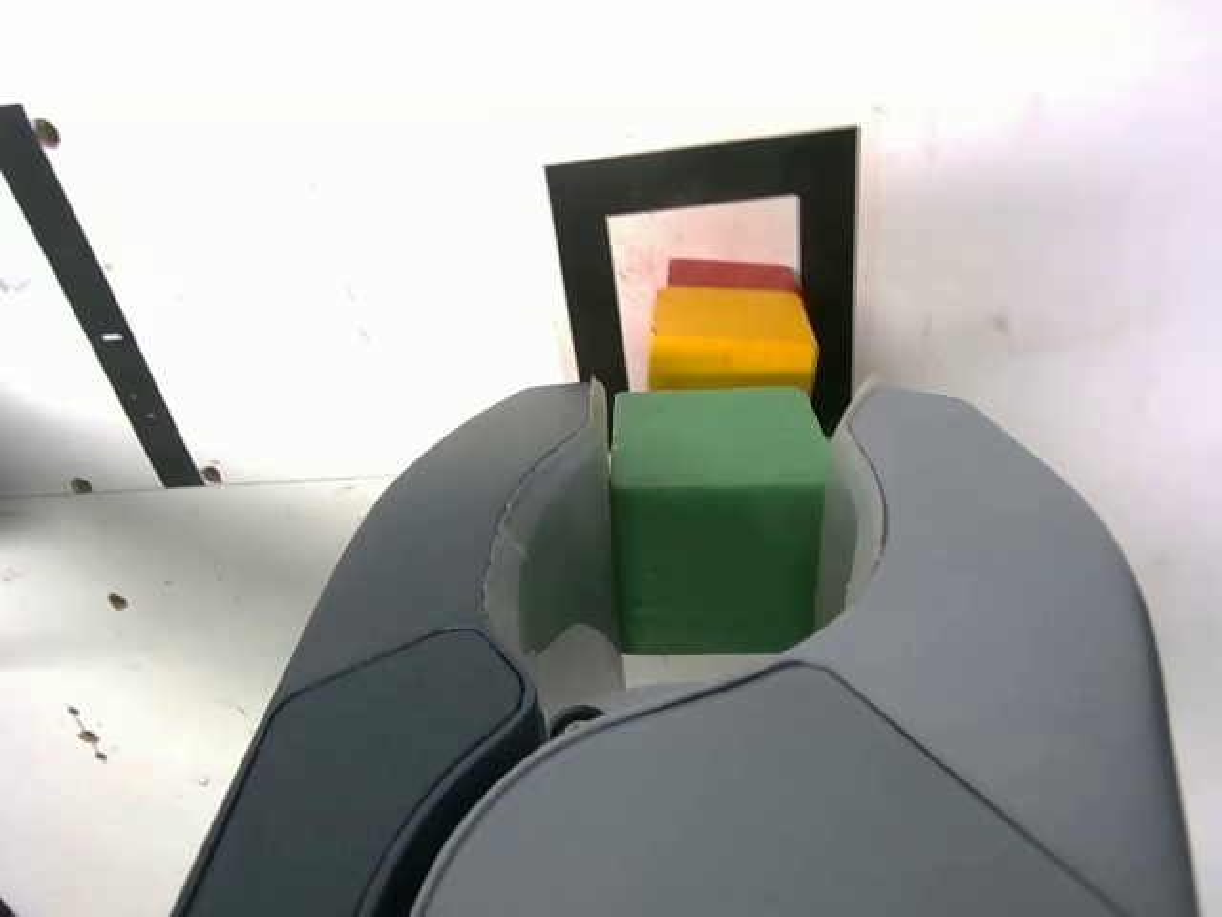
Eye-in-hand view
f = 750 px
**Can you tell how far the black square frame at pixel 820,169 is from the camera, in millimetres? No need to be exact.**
231 millimetres

